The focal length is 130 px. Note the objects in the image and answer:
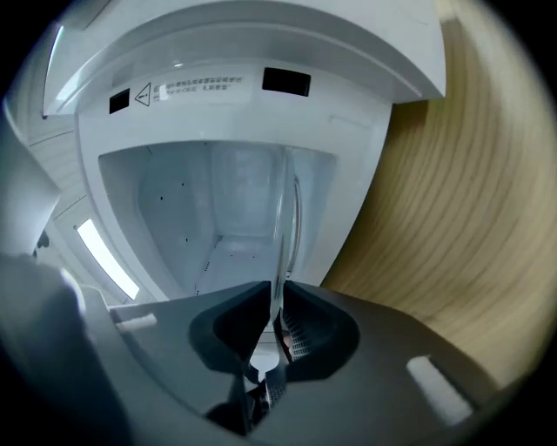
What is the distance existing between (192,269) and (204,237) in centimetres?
9.6

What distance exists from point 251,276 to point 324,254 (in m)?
0.248

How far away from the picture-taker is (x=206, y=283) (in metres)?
0.250

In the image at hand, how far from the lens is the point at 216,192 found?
31.5 cm

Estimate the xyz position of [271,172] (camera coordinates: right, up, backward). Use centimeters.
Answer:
(-1.6, 11.3, -29.9)

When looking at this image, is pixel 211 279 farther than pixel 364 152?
Yes

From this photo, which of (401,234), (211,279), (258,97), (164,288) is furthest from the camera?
(211,279)

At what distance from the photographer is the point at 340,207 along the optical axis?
0.082 m

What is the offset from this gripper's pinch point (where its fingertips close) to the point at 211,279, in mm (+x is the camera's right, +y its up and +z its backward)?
(-145, -82, -159)

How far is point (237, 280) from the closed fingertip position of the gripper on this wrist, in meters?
0.220

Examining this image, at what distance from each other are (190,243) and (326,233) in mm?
258

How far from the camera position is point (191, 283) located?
0.208 m

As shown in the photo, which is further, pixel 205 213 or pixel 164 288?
pixel 205 213

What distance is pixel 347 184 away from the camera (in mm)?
73

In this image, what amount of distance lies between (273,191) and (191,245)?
0.734 ft

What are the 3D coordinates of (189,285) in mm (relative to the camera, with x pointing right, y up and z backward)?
(-164, -120, -200)

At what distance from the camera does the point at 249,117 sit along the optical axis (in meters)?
0.052

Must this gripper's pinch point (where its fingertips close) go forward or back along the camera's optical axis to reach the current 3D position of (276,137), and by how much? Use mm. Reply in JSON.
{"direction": "back", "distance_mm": 49}

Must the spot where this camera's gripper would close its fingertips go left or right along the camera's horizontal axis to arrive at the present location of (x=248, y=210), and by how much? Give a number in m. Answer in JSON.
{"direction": "left", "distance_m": 0.076}

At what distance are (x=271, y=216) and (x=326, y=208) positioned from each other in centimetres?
28.4

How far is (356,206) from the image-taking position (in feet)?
0.268

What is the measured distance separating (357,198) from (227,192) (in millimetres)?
308

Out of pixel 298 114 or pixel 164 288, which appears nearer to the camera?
pixel 298 114

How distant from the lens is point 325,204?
8.2 centimetres

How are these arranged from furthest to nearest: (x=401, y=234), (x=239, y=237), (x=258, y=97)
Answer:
(x=239, y=237) > (x=401, y=234) > (x=258, y=97)

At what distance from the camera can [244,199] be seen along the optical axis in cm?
33.6

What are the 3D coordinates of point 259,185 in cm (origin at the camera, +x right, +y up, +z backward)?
(-4.7, 8.4, -31.8)
